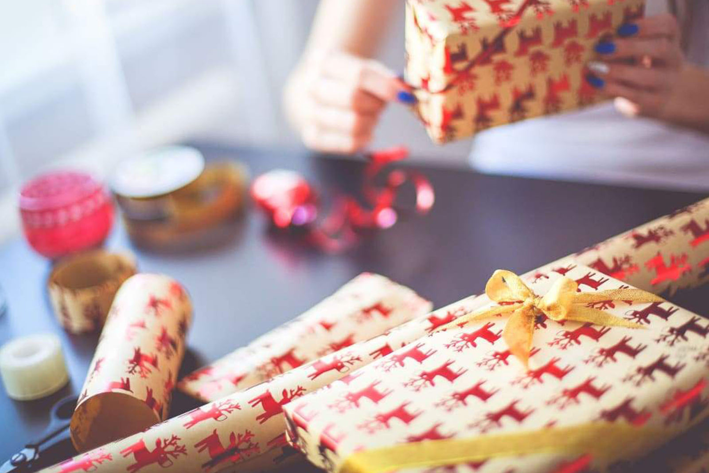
open gripper how much for the gold wrapping paper @ (x=134, y=361)? Reply in plain English. Answer: A grasp on the gold wrapping paper @ (x=134, y=361) requires a jaw opening of about 60 mm.
Roughly how long would you say the yellow ribbon bow @ (x=547, y=306) is? Reply in plain English. Answer: End to end, the yellow ribbon bow @ (x=547, y=306) spans about 140 mm.
How far back from the lens is the gold wrapping paper @ (x=134, y=361)? Reply in plain English. Answer: Judging by eye, the gold wrapping paper @ (x=134, y=361) is 776 mm from the camera.
the depth at the yellow ribbon bow @ (x=547, y=306)? Reply in plain English. Answer: Measured from the camera, the yellow ribbon bow @ (x=547, y=306) is 683 mm away.
